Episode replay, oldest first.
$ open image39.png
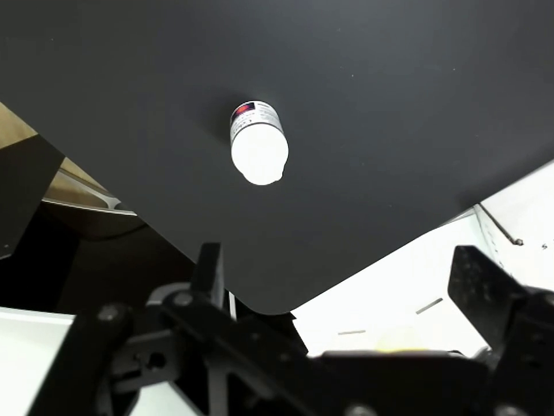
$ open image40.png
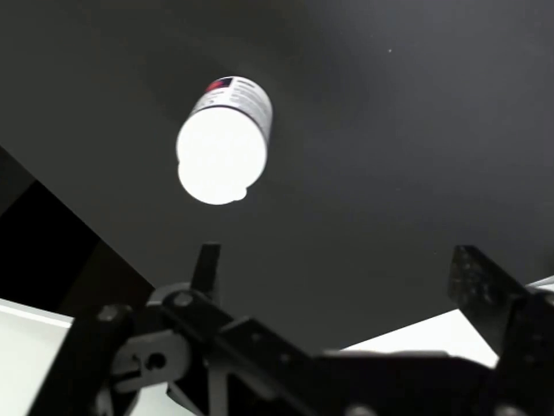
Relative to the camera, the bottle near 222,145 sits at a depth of 24.8 cm.
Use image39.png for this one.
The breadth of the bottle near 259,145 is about 5.5 cm.
